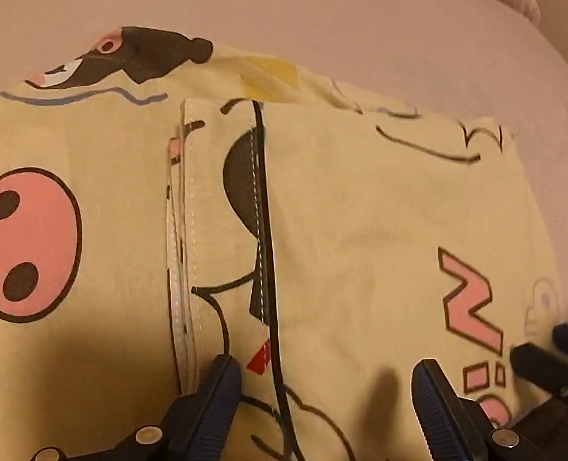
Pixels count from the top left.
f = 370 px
Operator: How much distance separates the camera from point [325, 413], in centimetres?
Robot: roughly 10.5 cm
Operator: So how far away from us is point [347, 124] in this picture, in centimetres?
Robot: roughly 15.7 cm
Operator: Point [450, 30] is how far from the camera, in centimetres?
Robot: roughly 32.3 cm
Operator: What depth would a depth sensor at the camera report for point [244, 166], in centimetres?
Robot: roughly 13.0 cm
Operator: Guess how far point [457, 182] is from the lens. Give it in centimetres.
Robot: roughly 17.0 cm
Operator: What's the depth to point [462, 128], in centimetres?
Robot: roughly 19.3 cm
